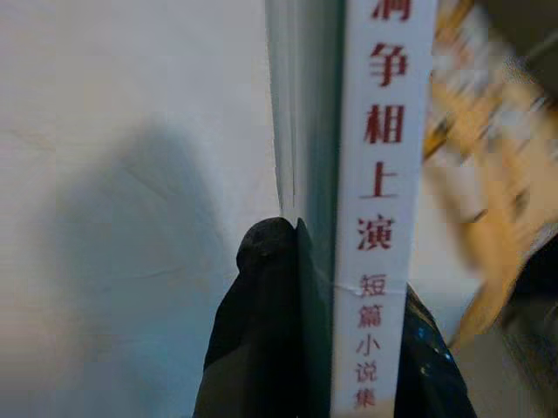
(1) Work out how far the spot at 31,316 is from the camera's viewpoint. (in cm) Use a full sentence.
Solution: The estimated depth of the spot at 31,316 from the camera is 19.1 cm.
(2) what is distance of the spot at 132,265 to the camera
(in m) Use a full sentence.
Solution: In camera coordinates, the spot at 132,265 has a depth of 0.232 m.
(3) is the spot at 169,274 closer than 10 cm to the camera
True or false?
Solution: False
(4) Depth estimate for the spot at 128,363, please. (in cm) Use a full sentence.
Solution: The distance between the lens and the spot at 128,363 is 20.6 cm.
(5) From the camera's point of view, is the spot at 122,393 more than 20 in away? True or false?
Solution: False
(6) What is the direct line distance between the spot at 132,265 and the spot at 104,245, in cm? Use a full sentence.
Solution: The distance of the spot at 132,265 from the spot at 104,245 is about 2.2 cm.
